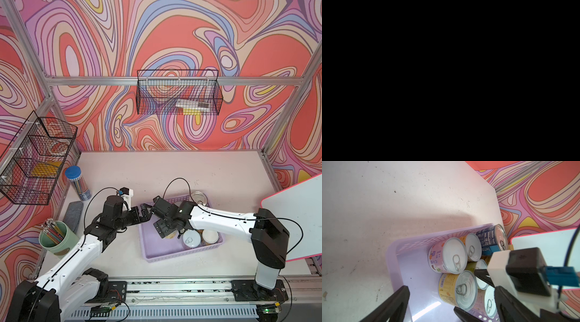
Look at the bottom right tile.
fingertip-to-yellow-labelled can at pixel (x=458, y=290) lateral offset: right: 14 millimeters
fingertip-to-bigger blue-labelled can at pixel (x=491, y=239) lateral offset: right: 110 millimeters
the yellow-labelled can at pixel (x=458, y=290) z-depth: 187 millimeters
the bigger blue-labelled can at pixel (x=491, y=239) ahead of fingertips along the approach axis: 162 millimeters
